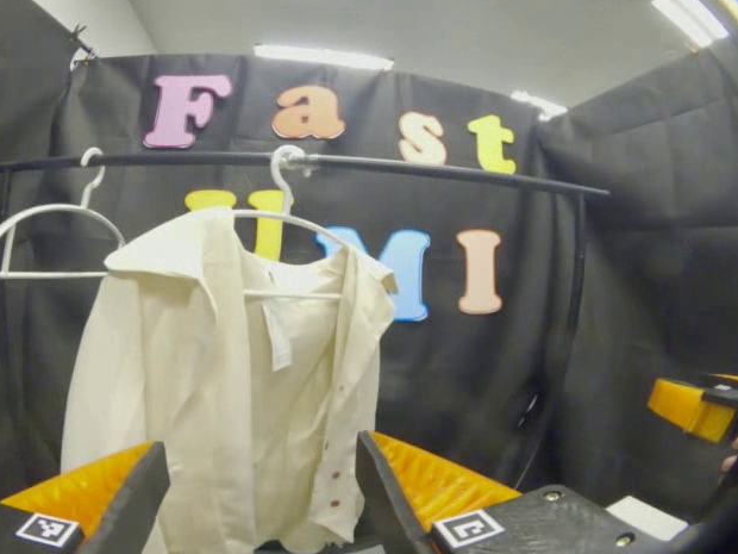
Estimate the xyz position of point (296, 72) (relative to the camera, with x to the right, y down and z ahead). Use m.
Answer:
(-0.222, -0.874, 1.225)

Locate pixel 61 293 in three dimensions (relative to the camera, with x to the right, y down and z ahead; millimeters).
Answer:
(-909, 75, 866)

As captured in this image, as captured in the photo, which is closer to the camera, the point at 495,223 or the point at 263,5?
the point at 495,223

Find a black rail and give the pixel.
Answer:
(427, 169)

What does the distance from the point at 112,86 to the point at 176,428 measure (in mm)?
1406

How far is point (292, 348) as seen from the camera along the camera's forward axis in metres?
0.497

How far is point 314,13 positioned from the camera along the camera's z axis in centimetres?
224.1

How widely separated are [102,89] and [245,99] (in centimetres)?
56.5

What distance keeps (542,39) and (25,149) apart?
3332 millimetres

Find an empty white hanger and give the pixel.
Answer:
[35, 230]

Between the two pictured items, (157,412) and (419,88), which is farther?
(419,88)

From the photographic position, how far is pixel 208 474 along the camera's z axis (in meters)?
0.330

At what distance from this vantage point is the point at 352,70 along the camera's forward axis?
1.263m

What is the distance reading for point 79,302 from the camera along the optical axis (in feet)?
2.913

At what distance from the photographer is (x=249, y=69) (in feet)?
3.875

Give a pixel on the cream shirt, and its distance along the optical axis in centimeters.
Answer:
(238, 380), 34.9 centimeters

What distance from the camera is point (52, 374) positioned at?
0.843 metres

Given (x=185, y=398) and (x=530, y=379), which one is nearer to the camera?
(x=185, y=398)

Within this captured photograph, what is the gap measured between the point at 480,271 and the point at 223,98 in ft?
3.719

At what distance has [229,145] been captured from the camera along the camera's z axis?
3.786 ft
